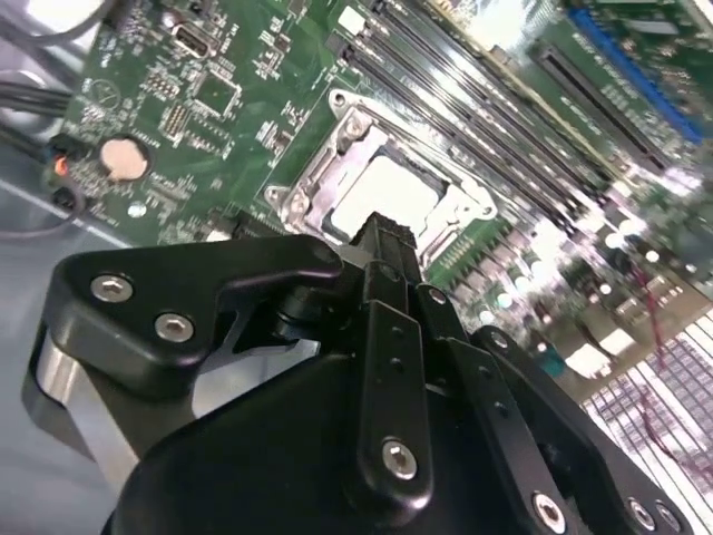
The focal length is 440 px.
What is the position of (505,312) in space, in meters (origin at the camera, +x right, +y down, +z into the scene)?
(0.092, 0.030, 0.270)

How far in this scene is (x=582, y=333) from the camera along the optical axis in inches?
10.07

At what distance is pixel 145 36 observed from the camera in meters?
0.183

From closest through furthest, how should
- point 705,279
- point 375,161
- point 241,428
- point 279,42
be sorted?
point 241,428
point 279,42
point 375,161
point 705,279

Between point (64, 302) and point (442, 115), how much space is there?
177 mm

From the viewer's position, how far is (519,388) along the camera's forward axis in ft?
0.352

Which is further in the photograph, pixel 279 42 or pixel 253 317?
pixel 279 42

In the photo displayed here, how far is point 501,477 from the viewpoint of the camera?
0.070 m

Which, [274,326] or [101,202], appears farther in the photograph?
[101,202]

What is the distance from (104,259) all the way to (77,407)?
25 millimetres

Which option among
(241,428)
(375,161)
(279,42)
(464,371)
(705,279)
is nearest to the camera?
(241,428)

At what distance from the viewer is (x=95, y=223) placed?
0.735 ft

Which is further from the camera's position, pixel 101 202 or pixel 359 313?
pixel 101 202

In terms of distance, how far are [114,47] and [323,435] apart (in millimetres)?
191

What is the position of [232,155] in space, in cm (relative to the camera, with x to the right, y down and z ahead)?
(-5.9, -5.2, 21.2)

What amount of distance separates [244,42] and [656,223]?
232 mm

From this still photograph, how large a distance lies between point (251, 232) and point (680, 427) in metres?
0.302

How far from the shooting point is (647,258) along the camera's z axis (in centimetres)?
24.2

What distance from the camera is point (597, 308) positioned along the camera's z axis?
0.861 ft

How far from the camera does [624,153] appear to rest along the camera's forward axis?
21.8 cm

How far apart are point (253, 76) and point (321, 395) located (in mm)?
161

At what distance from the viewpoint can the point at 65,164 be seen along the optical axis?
0.190 metres

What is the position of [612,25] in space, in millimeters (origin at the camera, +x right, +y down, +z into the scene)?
(99, -92, 168)
